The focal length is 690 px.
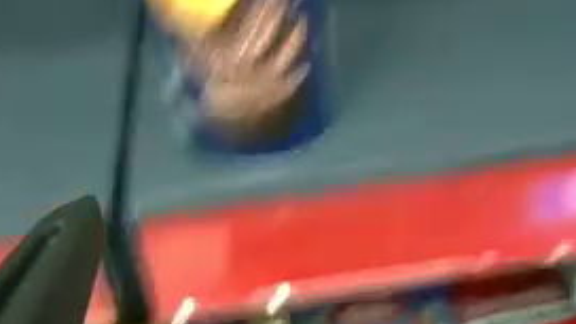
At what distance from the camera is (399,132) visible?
288 mm

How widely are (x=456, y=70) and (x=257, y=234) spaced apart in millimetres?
124

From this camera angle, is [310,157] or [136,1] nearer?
[310,157]

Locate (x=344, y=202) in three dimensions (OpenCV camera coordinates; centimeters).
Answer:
(2.2, 1.6, 26.6)

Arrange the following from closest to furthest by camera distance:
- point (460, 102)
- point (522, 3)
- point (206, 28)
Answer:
point (206, 28) → point (460, 102) → point (522, 3)

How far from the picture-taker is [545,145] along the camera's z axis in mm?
272

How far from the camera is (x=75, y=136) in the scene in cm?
31.9

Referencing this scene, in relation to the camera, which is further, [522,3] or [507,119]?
[522,3]

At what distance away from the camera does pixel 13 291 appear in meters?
0.102

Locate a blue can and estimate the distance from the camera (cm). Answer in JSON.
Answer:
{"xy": [242, 9], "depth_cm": 24.2}

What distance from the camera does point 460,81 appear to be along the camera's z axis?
0.314 m

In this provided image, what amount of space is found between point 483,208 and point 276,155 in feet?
0.275

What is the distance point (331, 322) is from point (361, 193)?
0.426 metres

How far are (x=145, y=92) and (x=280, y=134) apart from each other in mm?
95

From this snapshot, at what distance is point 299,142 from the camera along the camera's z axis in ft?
0.919

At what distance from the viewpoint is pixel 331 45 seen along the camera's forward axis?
1.150ft

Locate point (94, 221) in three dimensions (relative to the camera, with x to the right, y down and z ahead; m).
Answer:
(-0.034, 0.011, 0.123)

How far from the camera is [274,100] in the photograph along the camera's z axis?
0.265 metres
